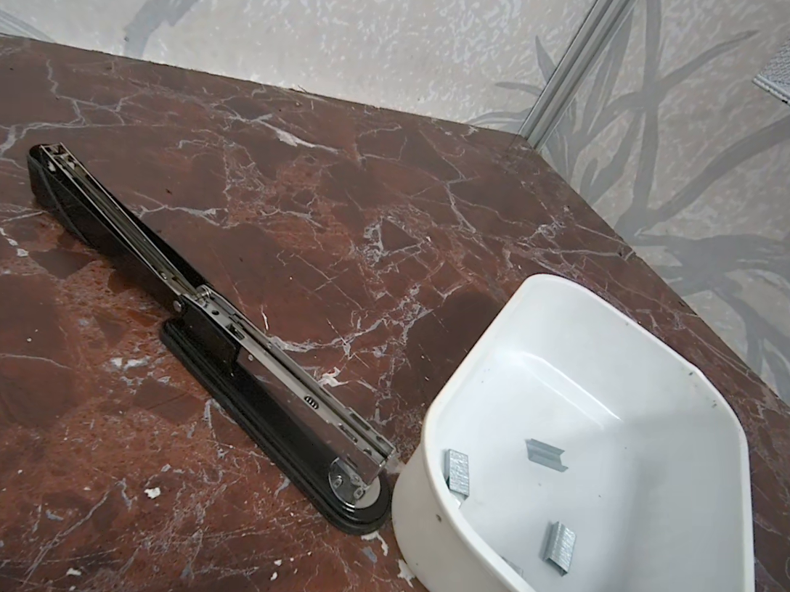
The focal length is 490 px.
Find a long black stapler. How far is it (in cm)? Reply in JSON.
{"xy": [311, 433], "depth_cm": 25.0}
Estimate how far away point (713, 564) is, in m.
0.251
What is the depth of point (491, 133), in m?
0.705
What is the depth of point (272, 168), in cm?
43.2
